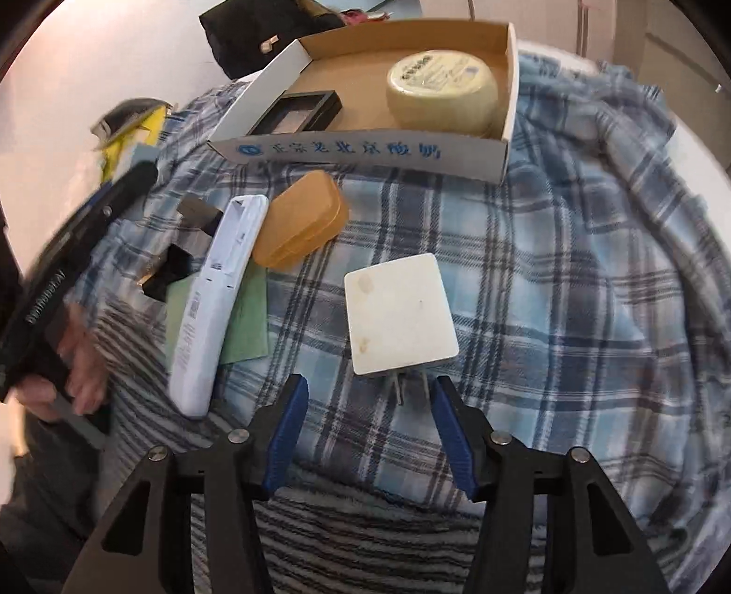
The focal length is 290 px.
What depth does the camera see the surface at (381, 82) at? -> Around 21.1 centimetres
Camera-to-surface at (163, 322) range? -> Around 19.7 centimetres
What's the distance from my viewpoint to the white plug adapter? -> Around 12.2 centimetres
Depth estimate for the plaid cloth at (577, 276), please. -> Around 11.2 centimetres
